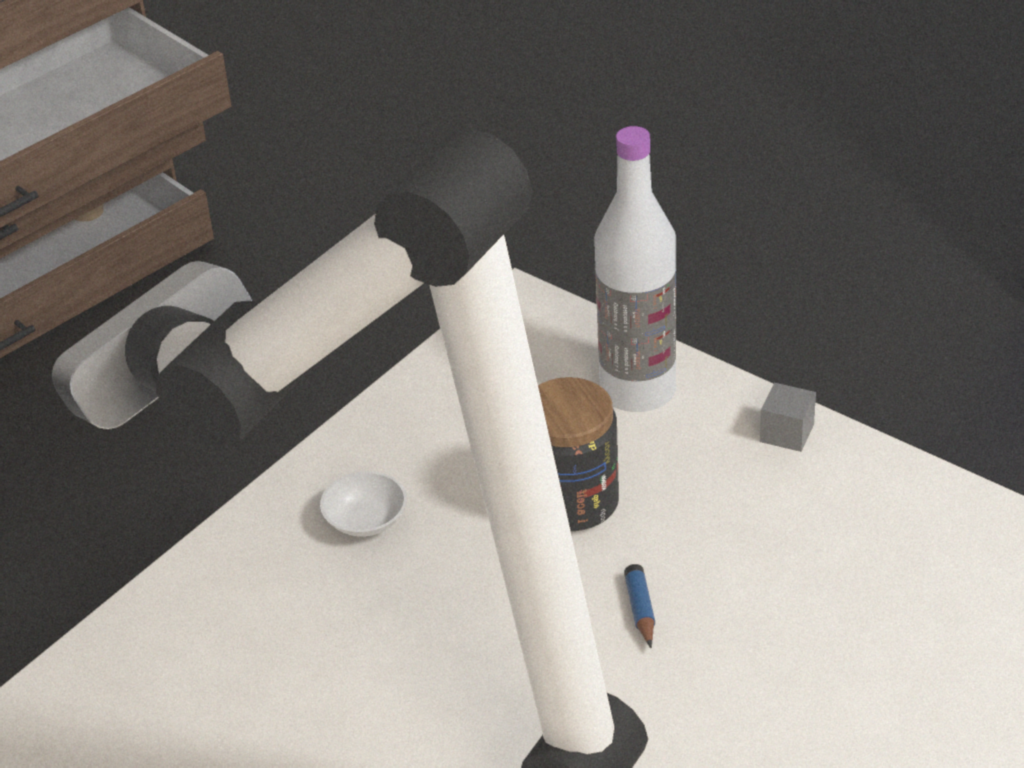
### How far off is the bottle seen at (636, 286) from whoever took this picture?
6.7 feet, roughly.

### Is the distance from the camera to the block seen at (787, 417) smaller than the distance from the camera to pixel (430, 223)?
No.

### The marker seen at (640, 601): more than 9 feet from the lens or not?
No.

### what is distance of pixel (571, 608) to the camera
About 5.1 feet from the camera.

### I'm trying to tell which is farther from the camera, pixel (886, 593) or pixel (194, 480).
It's pixel (194, 480).

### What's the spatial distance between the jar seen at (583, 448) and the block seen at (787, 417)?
~0.7 feet

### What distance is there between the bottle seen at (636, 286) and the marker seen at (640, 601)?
It's about 1.0 feet.

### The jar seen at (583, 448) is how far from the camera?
6.4 feet, roughly.

